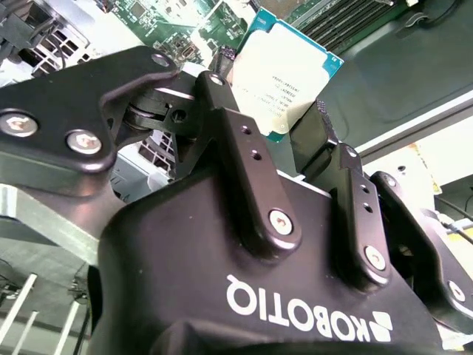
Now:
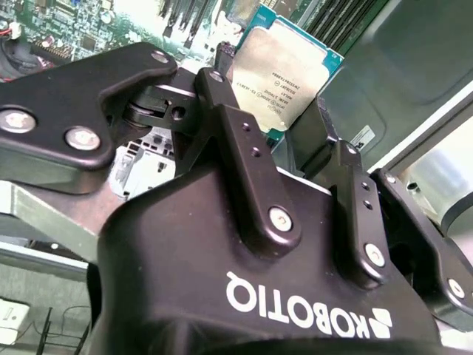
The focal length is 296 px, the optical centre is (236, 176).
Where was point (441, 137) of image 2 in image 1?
[389, 152]
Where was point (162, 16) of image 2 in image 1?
out of view
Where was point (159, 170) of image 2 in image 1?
hidden
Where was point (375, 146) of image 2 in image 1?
hidden
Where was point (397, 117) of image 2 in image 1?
[359, 127]
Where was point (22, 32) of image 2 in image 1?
out of view
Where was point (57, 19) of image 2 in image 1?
out of view
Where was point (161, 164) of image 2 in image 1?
hidden
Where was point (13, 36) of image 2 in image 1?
out of view
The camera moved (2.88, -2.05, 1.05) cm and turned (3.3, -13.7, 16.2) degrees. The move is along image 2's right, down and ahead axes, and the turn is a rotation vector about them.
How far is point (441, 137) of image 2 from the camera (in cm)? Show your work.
Match in image 1: (389, 152)
Lens distortion: small
With the camera's turn undone = (389, 152) rotated by (-3.3, 13.7, -16.2) degrees = (477, 107)
Parallax in x = 477 - 441 = 36 px
Pixels from centre = 477 - 236 = 241 px
Depth = (focal length × move right - pixels from centre × move ahead) / parallax = (296 × 2.88 - 241 × 1.05) / 36 = (852.48 - 253.05) / 36 = 599.43 / 36 = 16.7 cm
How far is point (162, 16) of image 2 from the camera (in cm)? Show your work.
Match in image 1: out of view, so can't triangulate
Depth by eye ≈ 26.1 cm
